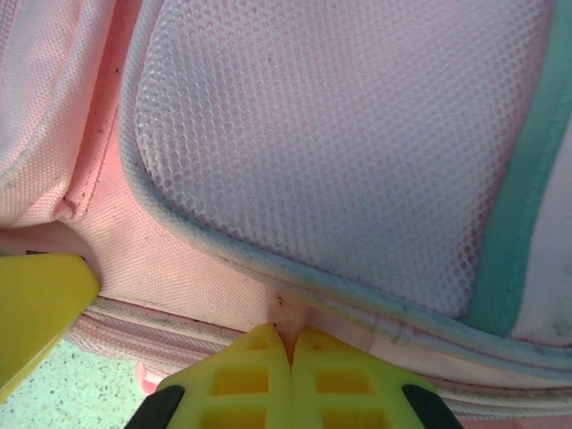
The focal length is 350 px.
What's the camera's distance to the point at (x=207, y=161)? -> 7.2 centimeters
Distance from camera to the point at (x=437, y=222): does it exceed 4.3 centimeters? -> Yes
Which of the two, the point at (x=139, y=292) or the point at (x=461, y=89), is further from the camera? -> The point at (x=139, y=292)
The point at (x=486, y=231): less than 10 centimeters from camera? -> Yes
Can you tell how far the point at (x=46, y=306) is from the camera? -> 8.9 centimeters
Could you estimate how far the point at (x=41, y=188) is from the camera? -> 8.7 centimeters
